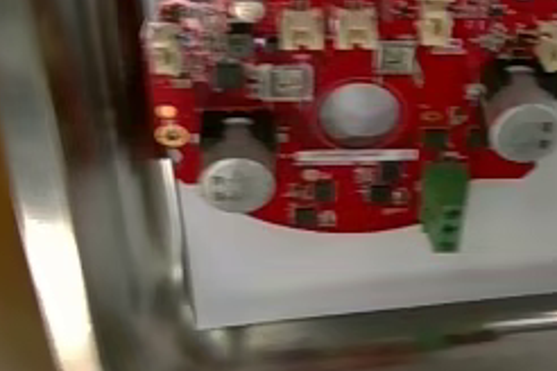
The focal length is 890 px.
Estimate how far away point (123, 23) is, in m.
0.192
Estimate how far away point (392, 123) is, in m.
0.205
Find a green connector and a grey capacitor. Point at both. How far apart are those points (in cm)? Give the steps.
Green connector: at (444, 191), depth: about 20.6 cm
Grey capacitor: at (236, 170), depth: about 18.8 cm
Gap across the image: about 4.6 cm
Depth gap = 20.6 - 18.8 = 1.8 cm
Distance = sqrt(gap across the image^2 + depth gap^2) = sqrt(4.6^2 + 1.8^2) = 4.9 cm
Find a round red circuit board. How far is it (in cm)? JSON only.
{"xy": [279, 21], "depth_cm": 18.4}
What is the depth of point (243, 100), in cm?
19.6
